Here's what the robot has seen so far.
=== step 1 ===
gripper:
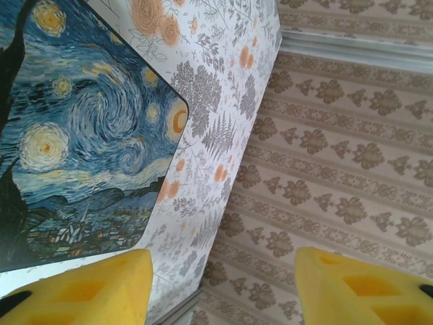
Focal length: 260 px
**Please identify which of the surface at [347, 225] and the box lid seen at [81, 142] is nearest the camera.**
The box lid seen at [81, 142] is in front.

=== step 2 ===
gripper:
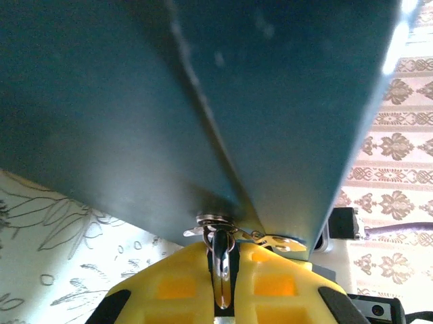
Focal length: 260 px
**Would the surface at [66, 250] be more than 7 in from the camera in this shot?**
no

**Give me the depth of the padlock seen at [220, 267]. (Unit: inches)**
Its depth is about 2.8 in.

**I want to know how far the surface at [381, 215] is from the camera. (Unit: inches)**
It's roughly 24.1 in from the lens.

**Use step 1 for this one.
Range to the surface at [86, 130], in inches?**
The camera is 5.4 in from the surface at [86, 130].

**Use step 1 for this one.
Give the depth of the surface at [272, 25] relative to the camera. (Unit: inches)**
Close to 23.8 in.

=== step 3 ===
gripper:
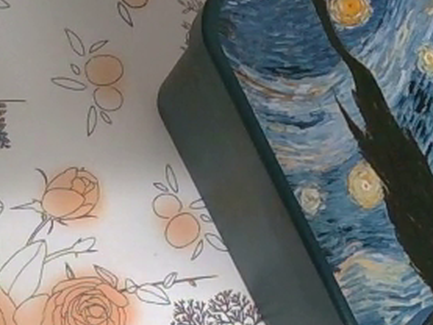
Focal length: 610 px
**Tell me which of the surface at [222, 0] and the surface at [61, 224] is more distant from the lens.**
the surface at [61, 224]

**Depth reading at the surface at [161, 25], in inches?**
About 8.8 in.

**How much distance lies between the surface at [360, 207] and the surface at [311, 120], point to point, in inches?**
Just about 1.0 in.

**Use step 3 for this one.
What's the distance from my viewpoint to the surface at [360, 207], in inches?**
Estimated at 5.9 in.

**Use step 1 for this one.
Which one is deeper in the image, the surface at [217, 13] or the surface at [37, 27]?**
It would be the surface at [217, 13].

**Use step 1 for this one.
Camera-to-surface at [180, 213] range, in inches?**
The camera is 17.8 in from the surface at [180, 213].

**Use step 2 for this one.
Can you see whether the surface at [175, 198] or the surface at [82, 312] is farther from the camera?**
The surface at [82, 312].

